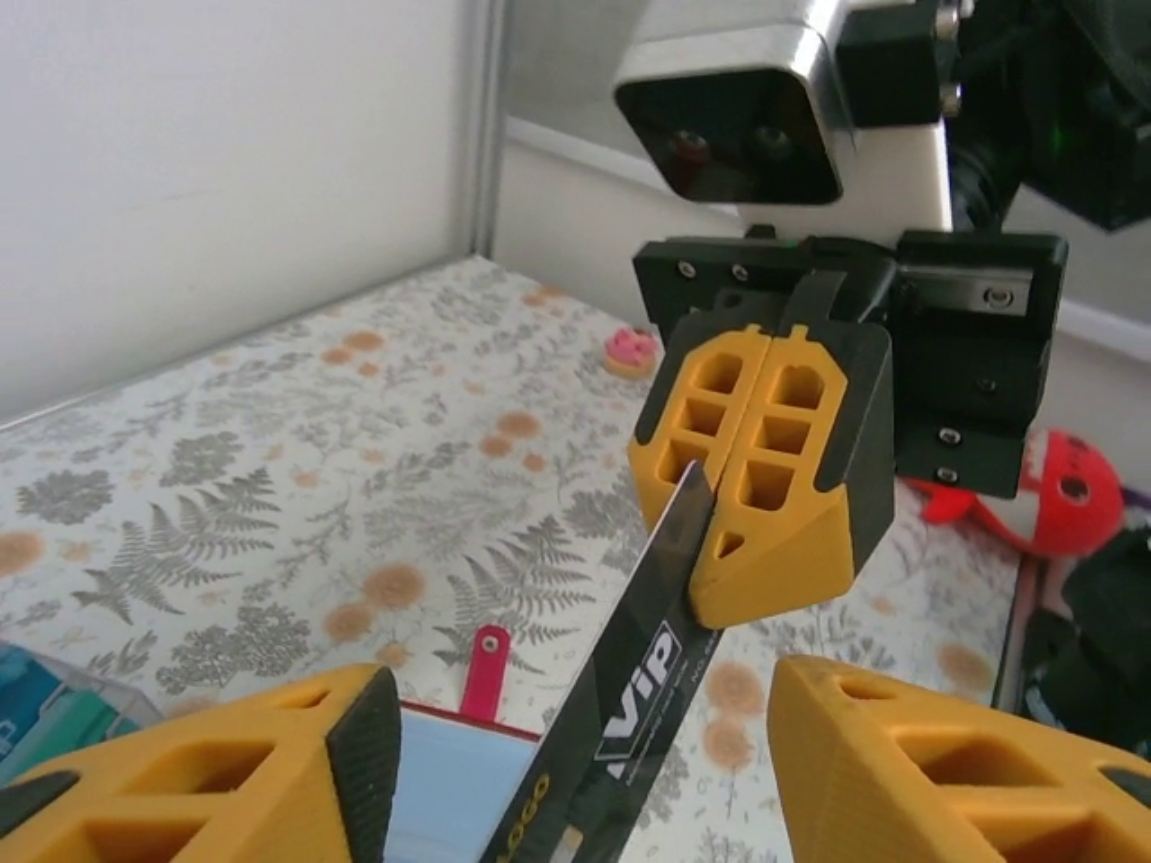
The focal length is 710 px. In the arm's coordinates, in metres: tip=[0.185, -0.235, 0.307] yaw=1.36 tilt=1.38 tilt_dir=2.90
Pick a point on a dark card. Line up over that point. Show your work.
Dark card: pixel (632, 711)
Spot straight below the gripper: (553, 815)
Error right in the image ≈ 0.015 m
Error up in the image ≈ 0.024 m
Image right, in the arm's axes = (cos(yaw), sin(yaw)) = (cos(1.36), sin(1.36)) = (0.209, 0.978)
Image up, in the arm's axes = (-sin(yaw), cos(yaw)) = (-0.978, 0.209)
Move = error right × image right + error up × image up = 0.015 × (0.209, 0.978) + 0.024 × (-0.978, 0.209) = (-0.020, 0.020) m
New position = tip + move = (0.185, -0.235) + (-0.020, 0.020) = (0.165, -0.215) m
Distance to move = √((-0.020)² + 0.020²) = 0.028 m
Already lined up (within 0.02 m)? 0.028 ≥ 0.02, so no
